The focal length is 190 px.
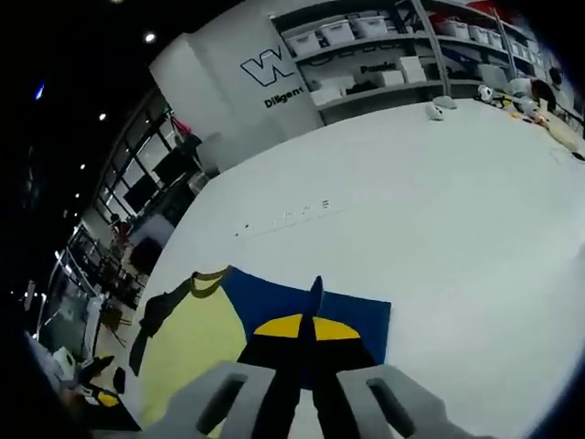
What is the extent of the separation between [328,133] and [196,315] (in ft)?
2.52

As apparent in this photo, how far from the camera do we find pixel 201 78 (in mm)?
1560

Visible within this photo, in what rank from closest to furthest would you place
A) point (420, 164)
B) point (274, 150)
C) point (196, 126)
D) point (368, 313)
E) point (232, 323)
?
point (368, 313) < point (232, 323) < point (420, 164) < point (274, 150) < point (196, 126)

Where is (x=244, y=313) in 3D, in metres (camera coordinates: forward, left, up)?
(0.281, 0.095, -0.136)

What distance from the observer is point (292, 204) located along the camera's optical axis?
44.8 cm

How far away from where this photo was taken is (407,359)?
15.0 centimetres

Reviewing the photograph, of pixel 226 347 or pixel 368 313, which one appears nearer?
pixel 368 313

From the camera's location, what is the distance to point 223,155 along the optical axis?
1957 millimetres

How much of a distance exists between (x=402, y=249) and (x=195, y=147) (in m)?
2.57

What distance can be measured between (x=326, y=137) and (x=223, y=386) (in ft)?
2.52

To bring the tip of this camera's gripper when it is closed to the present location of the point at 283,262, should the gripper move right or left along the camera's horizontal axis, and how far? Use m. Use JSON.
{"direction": "left", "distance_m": 0.045}

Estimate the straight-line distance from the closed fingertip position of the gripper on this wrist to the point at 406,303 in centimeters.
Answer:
13.7

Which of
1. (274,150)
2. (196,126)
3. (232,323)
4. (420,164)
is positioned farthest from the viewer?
(196,126)

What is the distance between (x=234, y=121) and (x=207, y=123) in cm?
37.1

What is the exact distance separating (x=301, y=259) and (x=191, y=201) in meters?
2.31

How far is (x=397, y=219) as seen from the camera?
0.944 ft

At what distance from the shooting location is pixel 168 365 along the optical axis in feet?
0.82

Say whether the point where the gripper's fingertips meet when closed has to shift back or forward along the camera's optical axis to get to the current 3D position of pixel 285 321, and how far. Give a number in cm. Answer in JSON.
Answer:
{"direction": "back", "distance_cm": 3.2}

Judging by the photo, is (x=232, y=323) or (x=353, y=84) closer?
(x=232, y=323)

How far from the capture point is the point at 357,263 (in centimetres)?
26.8

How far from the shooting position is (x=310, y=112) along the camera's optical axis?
2128mm

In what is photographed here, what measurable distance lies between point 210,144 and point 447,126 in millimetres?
2248

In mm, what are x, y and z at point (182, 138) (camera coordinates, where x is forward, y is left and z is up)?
(1924, 1555, 1162)

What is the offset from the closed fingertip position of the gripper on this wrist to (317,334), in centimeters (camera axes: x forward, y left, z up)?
(-4.3, 0.4, 0.3)

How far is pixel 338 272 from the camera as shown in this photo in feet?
0.89

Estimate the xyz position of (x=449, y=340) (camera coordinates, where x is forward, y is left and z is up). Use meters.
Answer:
(0.139, -0.160, -0.123)

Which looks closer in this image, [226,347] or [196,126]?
[226,347]
